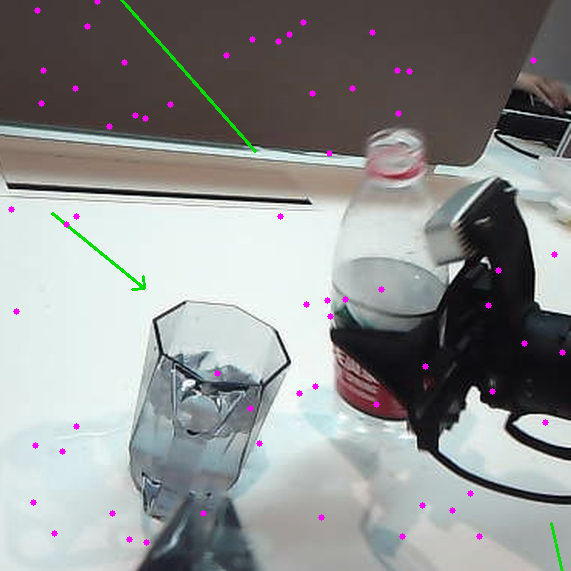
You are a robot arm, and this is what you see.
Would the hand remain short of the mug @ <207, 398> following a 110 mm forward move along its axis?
yes
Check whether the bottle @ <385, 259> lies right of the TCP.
yes
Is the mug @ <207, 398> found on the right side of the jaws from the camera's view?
no
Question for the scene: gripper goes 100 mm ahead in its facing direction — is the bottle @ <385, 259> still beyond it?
yes
